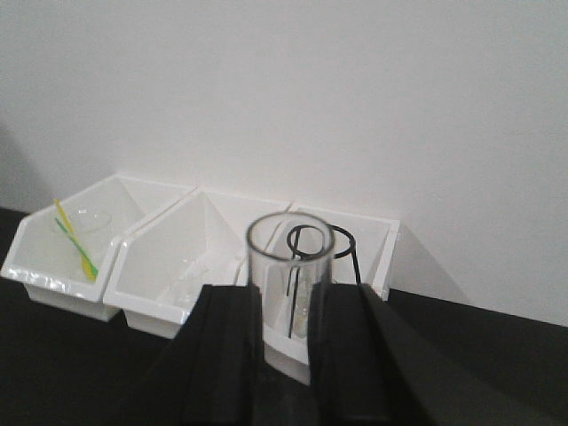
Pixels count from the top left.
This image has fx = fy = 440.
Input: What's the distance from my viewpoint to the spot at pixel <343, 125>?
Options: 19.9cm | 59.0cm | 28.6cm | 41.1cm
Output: 59.0cm
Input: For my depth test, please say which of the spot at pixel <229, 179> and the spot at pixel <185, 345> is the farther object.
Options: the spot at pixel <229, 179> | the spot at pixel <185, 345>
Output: the spot at pixel <229, 179>
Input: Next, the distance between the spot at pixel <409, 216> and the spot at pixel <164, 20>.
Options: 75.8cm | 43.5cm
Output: 43.5cm
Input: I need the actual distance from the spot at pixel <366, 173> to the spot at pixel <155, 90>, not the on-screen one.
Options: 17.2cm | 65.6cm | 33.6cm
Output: 33.6cm
